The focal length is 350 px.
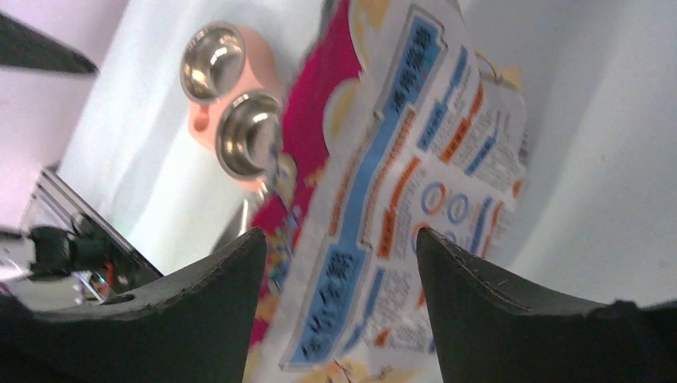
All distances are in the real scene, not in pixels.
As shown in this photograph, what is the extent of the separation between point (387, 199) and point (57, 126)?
88.7 centimetres

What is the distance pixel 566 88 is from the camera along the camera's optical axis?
0.38 meters

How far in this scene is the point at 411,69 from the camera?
7.53 inches

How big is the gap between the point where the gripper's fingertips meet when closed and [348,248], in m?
0.05

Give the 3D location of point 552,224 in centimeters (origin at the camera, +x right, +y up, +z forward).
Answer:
(23.2, -3.6, 37.6)

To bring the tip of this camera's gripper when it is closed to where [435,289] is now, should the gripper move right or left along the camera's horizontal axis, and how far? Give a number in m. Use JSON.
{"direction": "right", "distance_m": 0.033}

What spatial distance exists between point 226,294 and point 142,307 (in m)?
0.03

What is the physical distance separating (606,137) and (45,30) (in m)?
0.96

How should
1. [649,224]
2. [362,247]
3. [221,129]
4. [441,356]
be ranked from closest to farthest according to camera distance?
[441,356] → [362,247] → [649,224] → [221,129]

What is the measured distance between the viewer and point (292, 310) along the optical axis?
18.5 centimetres

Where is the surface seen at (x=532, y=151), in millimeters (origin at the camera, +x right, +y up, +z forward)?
(219, 47, 390)

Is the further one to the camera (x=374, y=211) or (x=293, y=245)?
(x=374, y=211)

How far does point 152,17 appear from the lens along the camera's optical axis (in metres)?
0.70

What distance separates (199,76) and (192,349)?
0.59 m

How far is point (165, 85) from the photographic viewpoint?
66.0 centimetres

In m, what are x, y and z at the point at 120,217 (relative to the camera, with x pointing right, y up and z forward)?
(-0.436, -0.050, 0.671)

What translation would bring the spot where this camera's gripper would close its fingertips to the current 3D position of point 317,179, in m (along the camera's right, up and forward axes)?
(-0.012, 0.024, 0.029)

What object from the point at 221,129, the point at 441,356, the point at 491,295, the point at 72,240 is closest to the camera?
the point at 491,295

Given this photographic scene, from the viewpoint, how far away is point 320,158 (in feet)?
0.58

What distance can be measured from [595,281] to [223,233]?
19.43 inches

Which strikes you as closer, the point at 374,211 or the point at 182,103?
the point at 374,211

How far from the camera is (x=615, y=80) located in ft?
1.20

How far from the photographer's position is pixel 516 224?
39.0 cm

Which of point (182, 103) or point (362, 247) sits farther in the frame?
point (182, 103)

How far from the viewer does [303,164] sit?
17.0 cm

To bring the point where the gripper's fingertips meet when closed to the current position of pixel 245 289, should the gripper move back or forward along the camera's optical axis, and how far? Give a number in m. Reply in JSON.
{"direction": "back", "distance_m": 0.032}

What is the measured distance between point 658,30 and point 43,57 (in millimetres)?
520
